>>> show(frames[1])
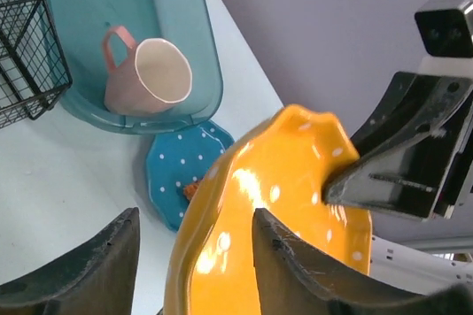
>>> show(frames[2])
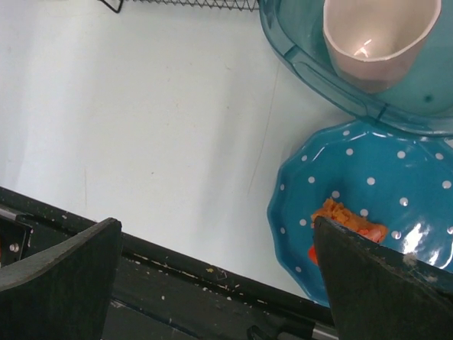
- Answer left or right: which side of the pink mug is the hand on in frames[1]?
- right
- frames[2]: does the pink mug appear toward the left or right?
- right
